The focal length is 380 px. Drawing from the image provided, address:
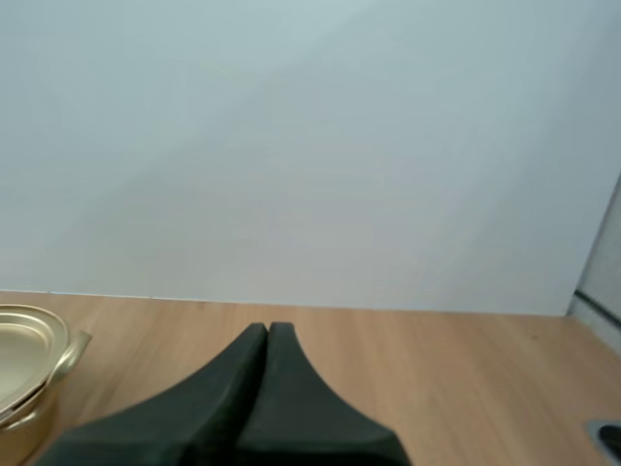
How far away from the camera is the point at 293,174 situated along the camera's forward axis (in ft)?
1.50

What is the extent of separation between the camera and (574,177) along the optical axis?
47.6cm

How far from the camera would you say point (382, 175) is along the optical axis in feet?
1.51

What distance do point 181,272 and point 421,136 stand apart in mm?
351

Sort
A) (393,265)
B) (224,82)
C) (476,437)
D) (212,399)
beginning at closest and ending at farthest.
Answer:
(212,399)
(476,437)
(224,82)
(393,265)

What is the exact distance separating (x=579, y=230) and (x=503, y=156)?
16.3 centimetres

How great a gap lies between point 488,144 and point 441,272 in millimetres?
177

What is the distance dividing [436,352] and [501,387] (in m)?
0.08

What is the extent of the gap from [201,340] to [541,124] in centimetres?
48.3

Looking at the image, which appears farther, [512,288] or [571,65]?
[512,288]

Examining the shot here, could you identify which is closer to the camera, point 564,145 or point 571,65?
point 571,65

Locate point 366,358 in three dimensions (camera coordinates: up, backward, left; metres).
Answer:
(-0.141, -0.434, -0.062)

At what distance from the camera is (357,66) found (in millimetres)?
414

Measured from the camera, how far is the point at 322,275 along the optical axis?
1.672 ft

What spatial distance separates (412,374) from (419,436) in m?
0.08

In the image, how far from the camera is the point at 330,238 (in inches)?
19.29

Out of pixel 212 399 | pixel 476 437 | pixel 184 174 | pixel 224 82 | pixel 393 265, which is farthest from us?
pixel 393 265

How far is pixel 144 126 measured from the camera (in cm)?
42.8

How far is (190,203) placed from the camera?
465 mm

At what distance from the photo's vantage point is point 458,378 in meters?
0.41

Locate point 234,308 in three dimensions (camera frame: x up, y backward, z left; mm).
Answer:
(-97, -510, 106)

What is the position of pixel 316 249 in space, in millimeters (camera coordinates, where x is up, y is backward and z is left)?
(-17, -495, -5)

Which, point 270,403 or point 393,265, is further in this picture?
point 393,265
